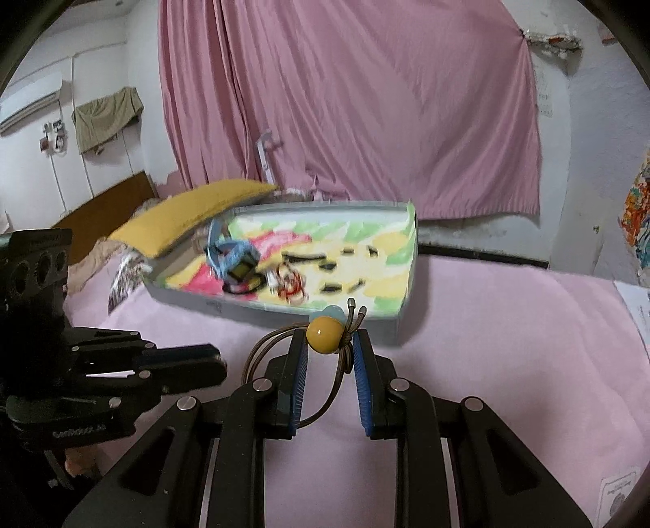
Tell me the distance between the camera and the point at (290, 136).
I'd estimate 129.9 centimeters.
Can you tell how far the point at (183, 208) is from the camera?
The camera is 70.1 centimeters from the point at (183, 208).
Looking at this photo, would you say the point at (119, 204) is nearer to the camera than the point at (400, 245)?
no
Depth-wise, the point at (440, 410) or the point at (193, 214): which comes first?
The point at (440, 410) is in front.
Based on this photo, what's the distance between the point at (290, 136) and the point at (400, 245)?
Just about 129.2 centimeters.
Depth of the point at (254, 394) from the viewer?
Approximately 7.2 centimeters.
